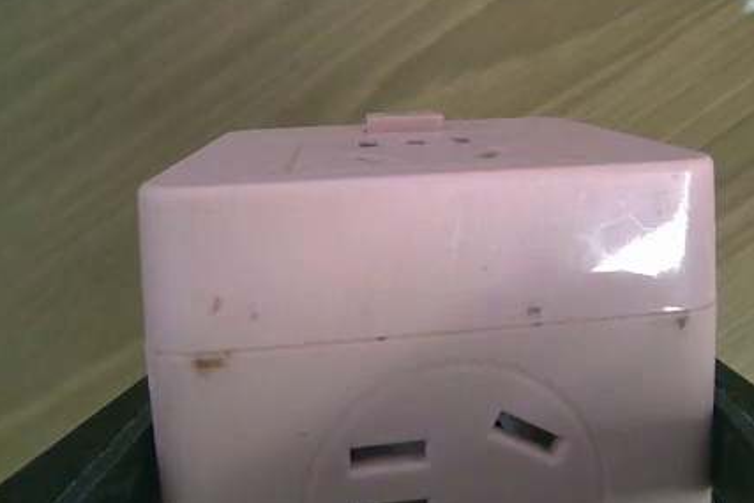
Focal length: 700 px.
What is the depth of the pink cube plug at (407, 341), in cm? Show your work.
Physical span ≈ 5.8 cm
Edge pixels: (147, 341), (714, 341)
Apparent span = 714 - 147 = 567 px
Distance from the camera = focal length * physical span / apparent span = 700 * 5.8 / 567 = 7.2 cm
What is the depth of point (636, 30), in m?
0.213
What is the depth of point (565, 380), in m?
0.071
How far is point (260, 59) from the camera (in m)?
0.216
